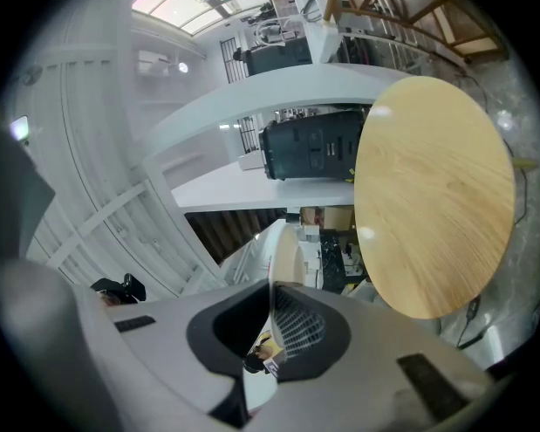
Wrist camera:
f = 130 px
Input: Depth of the spot at (274, 93) from the viewer (feet)?
Output: Close to 1.9 feet.
Input: Now find how far the spot at (217, 172) is from the spot at (251, 133). Measure in feet.
Output: About 12.2 feet apart.
Input: From this vantage point, how far off is the spot at (249, 188) (feet)?
Output: 5.4 feet.
Input: Is the spot at (217, 172) or is the spot at (326, 199) the farther one from the camera?
Output: The spot at (217, 172) is farther.
